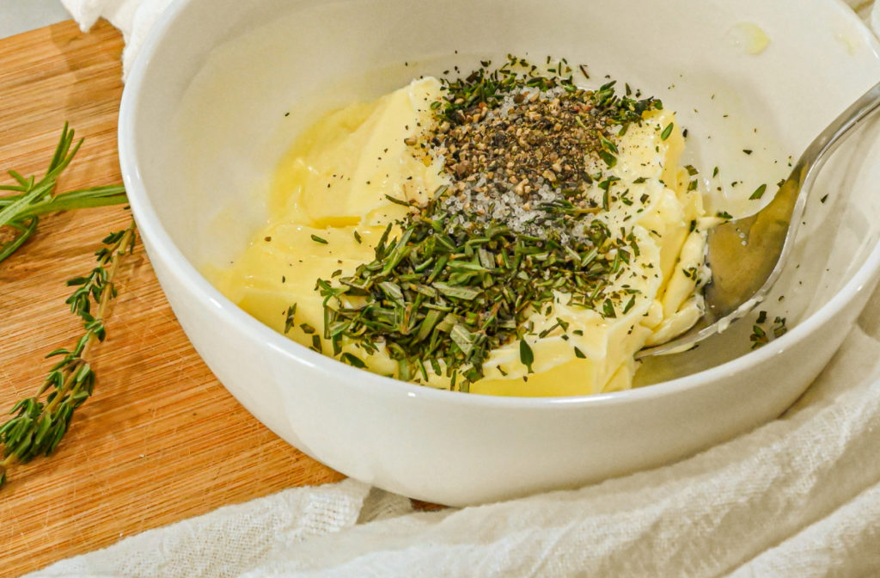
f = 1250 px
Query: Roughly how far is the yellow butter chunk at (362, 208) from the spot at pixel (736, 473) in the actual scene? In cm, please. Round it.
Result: roughly 9cm
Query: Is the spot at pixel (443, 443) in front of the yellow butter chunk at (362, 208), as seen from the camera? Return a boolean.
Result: true
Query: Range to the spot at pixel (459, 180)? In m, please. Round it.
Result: roughly 0.24m
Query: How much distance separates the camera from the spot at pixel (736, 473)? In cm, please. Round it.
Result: roughly 20cm
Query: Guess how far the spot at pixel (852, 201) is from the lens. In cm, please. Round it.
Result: roughly 23cm
